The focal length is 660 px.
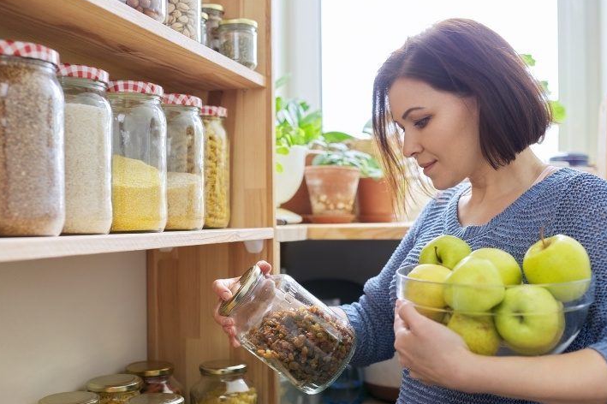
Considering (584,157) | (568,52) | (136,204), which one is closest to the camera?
(136,204)

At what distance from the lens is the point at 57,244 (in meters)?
0.68

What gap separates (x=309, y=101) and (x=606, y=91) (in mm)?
921

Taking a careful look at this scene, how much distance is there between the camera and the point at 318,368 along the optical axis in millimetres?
1006

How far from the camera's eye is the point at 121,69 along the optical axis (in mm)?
1162

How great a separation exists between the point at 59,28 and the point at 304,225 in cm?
71

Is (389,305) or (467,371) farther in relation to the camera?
(389,305)

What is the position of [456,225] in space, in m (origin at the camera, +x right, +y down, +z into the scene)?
(0.25, 0.04, 1.08)

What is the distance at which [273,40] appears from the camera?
48.3 inches

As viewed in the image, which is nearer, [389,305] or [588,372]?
[588,372]

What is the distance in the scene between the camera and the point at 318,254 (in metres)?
2.03

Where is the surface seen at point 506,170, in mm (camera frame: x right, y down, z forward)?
(325, -50, 1048)

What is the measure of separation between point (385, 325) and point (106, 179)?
615 mm

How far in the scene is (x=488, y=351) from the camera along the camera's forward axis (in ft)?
2.46

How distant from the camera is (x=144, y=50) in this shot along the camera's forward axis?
969 millimetres

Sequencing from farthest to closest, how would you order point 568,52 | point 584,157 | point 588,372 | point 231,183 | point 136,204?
point 568,52 > point 584,157 > point 231,183 > point 136,204 > point 588,372

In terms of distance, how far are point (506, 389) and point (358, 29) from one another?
5.48ft

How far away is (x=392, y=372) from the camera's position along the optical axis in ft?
5.47

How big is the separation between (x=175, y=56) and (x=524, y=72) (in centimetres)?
53

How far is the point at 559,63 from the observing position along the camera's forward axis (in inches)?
78.3

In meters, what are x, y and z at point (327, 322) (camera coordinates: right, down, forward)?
(0.04, 0.19, 1.03)

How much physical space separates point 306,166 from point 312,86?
0.54 metres

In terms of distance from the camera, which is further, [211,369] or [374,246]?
[374,246]
